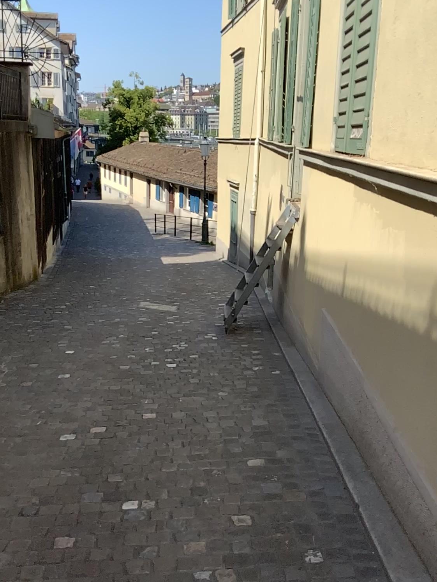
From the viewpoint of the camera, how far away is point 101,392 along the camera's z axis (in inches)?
186

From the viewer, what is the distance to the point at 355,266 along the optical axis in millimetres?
3684

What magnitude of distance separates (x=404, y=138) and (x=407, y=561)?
5.76ft

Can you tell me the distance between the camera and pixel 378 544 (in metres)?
2.56

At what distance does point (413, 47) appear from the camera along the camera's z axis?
2693 mm

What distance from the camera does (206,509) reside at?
2.92m

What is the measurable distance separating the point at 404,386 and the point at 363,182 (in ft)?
4.26

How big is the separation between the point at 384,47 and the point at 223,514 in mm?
2453

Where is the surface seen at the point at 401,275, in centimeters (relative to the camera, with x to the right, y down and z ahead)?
(82, -7, 280)

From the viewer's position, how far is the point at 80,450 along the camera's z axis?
3.63 metres

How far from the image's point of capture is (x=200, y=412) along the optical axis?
4267 mm

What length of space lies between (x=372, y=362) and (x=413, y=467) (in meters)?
0.83

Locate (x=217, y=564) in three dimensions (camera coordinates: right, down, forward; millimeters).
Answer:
(-2, 1076, 2477)

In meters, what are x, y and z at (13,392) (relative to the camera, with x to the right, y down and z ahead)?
(-1.56, 0.77, 4.77)

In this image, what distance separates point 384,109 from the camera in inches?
124

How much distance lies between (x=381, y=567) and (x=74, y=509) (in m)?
1.41

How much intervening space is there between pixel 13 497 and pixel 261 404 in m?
1.92

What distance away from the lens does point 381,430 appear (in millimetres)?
2980
